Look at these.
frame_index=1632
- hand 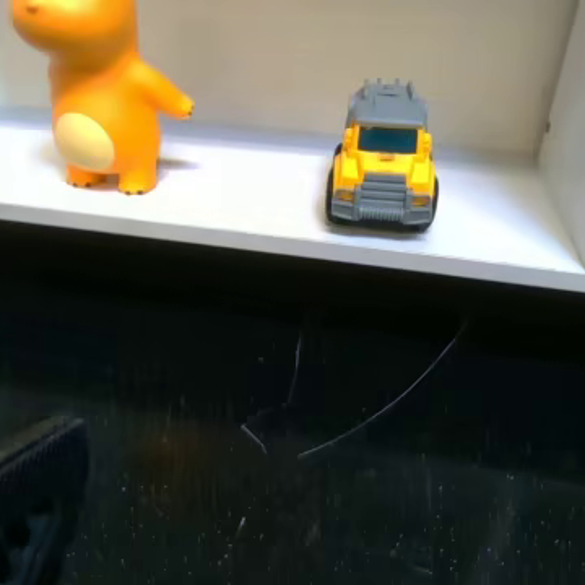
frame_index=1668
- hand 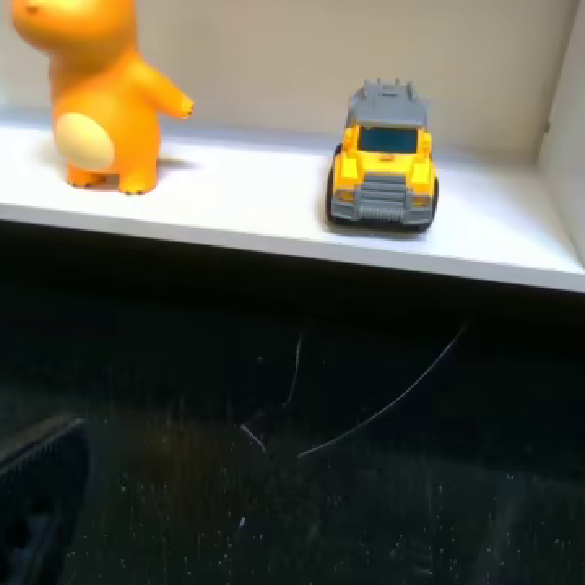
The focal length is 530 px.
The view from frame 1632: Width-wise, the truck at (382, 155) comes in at 2.1 inches.
